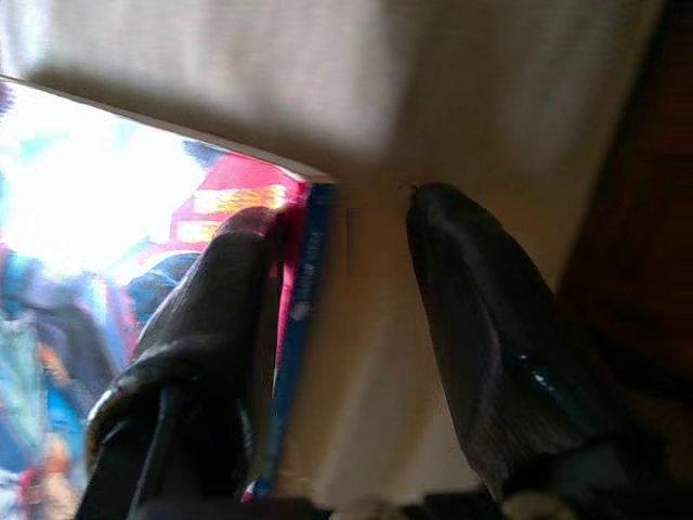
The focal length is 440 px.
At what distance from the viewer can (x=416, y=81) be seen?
3.70 inches

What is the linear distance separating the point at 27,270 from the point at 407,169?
0.430ft

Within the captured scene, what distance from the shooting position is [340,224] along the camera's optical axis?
99mm

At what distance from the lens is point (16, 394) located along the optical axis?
170mm

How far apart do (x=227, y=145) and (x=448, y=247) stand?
6.5 centimetres

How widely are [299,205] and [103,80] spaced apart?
77mm

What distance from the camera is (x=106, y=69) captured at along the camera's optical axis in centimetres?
12.6

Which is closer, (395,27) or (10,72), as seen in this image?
(395,27)

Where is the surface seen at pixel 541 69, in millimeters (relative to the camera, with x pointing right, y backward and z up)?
(44, -94, 41)

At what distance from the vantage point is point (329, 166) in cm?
10.1

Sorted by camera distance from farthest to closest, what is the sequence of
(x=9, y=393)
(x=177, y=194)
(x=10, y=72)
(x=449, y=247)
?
1. (x=9, y=393)
2. (x=10, y=72)
3. (x=177, y=194)
4. (x=449, y=247)

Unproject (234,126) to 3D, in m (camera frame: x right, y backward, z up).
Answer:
(-0.028, -0.109, 0.033)

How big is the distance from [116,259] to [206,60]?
6.5 cm

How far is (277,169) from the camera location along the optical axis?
0.105 metres

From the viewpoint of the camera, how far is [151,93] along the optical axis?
0.389 feet

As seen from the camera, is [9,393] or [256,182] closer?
[256,182]

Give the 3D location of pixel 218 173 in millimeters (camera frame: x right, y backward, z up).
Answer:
(-33, -112, 21)

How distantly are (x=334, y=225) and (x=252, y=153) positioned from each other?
28 millimetres

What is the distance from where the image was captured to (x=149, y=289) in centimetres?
12.8

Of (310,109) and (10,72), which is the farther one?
(10,72)

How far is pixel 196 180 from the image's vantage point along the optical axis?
0.382 feet

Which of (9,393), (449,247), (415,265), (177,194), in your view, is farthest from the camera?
(9,393)

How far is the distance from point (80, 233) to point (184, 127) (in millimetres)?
49
